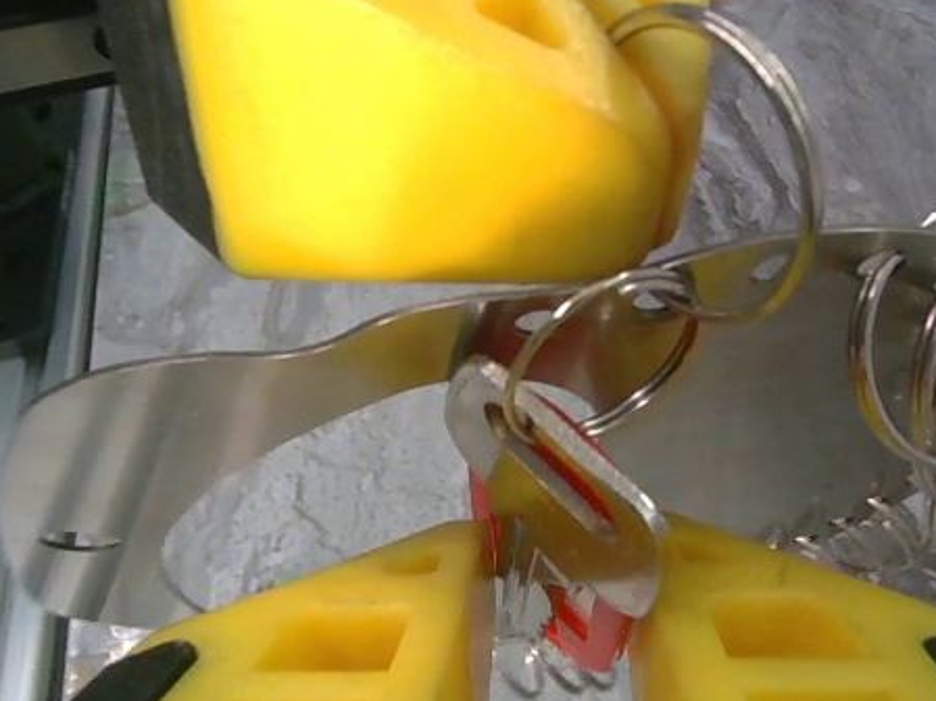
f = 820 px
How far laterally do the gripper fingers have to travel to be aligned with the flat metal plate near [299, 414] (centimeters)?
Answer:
left 3.4 centimeters
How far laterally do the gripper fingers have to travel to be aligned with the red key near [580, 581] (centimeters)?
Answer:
right 0.2 centimeters
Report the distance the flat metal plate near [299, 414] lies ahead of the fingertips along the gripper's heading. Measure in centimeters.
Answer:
1.8 centimeters
